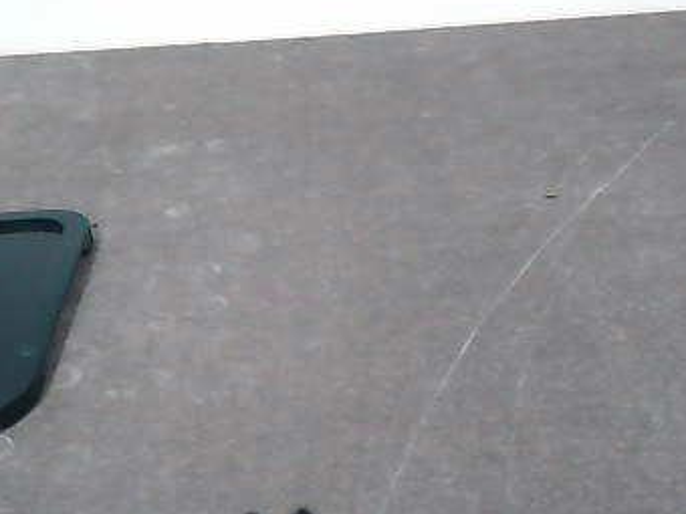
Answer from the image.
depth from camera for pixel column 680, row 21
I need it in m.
0.701 m
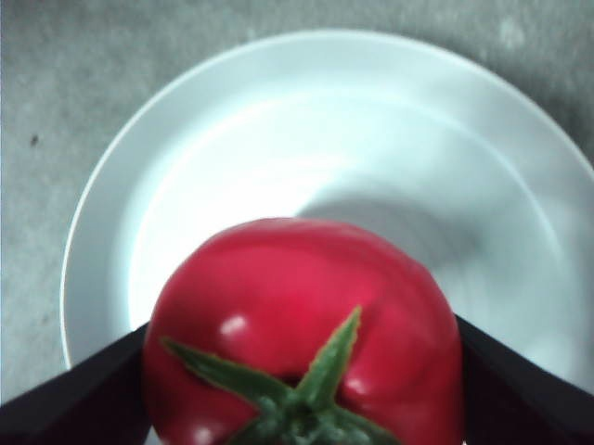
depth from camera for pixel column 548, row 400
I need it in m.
0.074 m
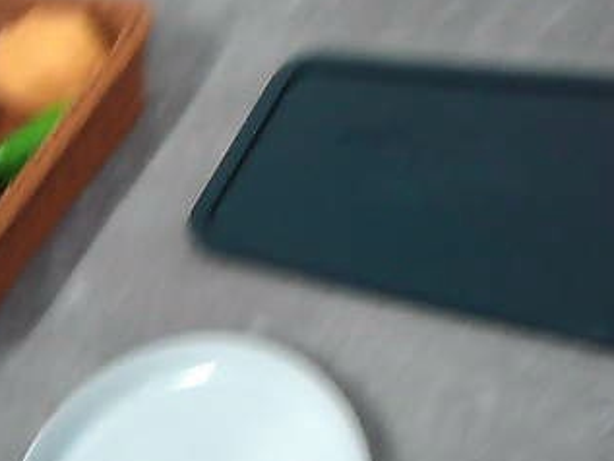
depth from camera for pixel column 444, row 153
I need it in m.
0.493 m
